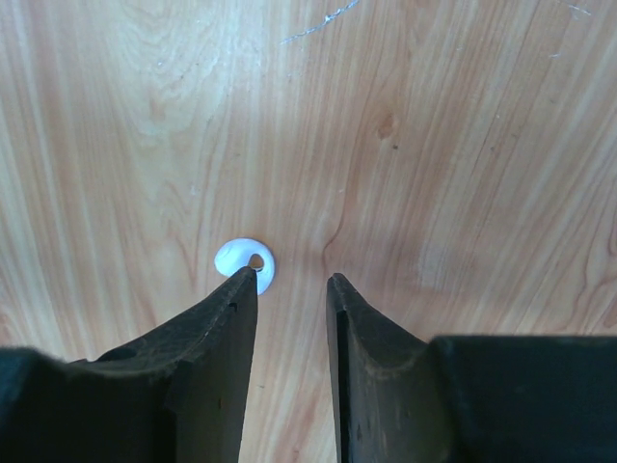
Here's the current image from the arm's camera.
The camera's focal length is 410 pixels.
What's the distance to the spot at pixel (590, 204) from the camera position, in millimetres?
156
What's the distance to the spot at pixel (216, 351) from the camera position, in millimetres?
88
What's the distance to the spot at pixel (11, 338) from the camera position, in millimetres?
243
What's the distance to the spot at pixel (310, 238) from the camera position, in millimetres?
181
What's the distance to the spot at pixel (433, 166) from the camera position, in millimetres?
158
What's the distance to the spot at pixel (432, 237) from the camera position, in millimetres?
173
